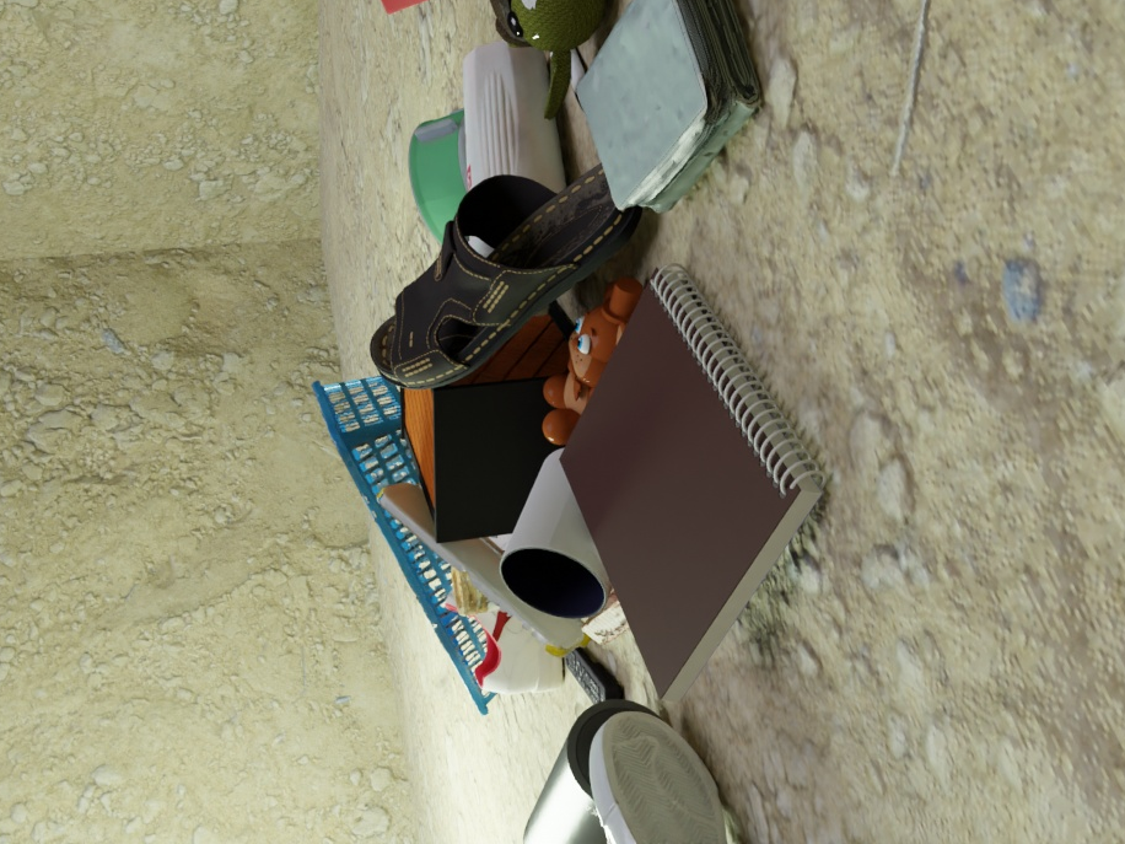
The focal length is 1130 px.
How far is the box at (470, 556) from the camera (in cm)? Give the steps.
Edge pixels: (389, 485), (577, 646)
True span across the view: about 21.3 cm
Span in the image = sqrt((577 - 389)^2 + (646 - 485)^2) = 248 px
Distance from the camera = focal length * true span / span in the image = 1130 * 21.3 / 248 = 97.1 cm
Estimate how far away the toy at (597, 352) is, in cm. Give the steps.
Edge pixels: (630, 278), (546, 440)
True span across the view: about 13.0 cm
Span in the image = sqrt((630 - 546)^2 + (440 - 278)^2) = 182 px
Distance from the camera = focal length * true span / span in the image = 1130 * 13.0 / 182 = 80.7 cm
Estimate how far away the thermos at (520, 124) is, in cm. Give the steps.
Edge pixels: (502, 40), (502, 175)
True span across the view: about 11.1 cm
Span in the image = 175 - 40 = 135 px
Distance from the camera = focal length * true span / span in the image = 1130 * 11.1 / 135 = 92.9 cm
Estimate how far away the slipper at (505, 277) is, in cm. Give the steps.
Edge pixels: (373, 360), (602, 167)
True span across the view: about 21.5 cm
Span in the image = sqrt((602 - 373)^2 + (360 - 167)^2) = 299 px
Distance from the camera = focal length * true span / span in the image = 1130 * 21.5 / 299 = 81.3 cm
